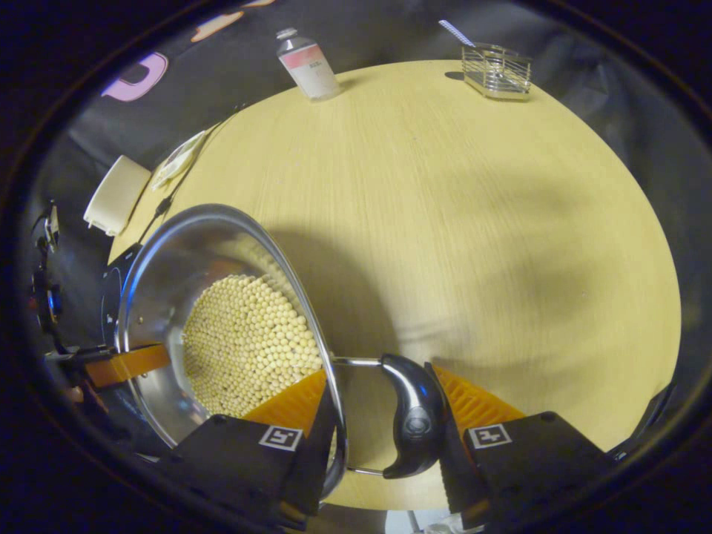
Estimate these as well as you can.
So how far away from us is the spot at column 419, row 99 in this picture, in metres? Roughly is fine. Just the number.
0.25

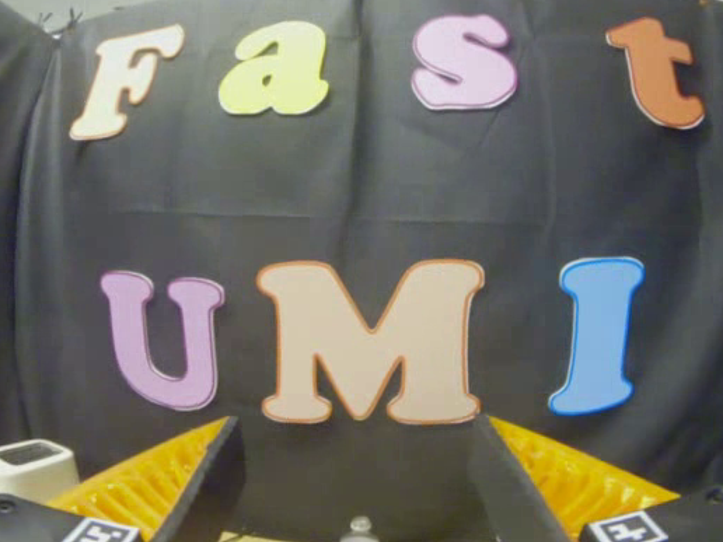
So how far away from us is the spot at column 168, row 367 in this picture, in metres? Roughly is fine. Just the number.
0.77

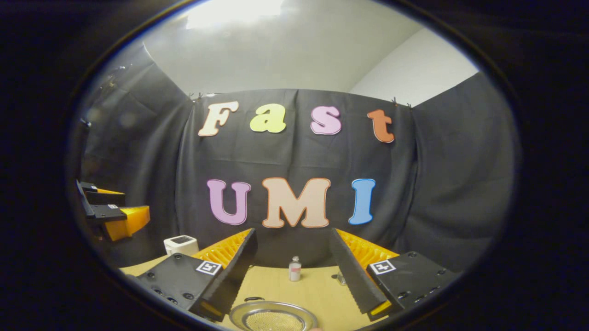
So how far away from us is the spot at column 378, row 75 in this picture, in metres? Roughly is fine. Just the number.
1.46

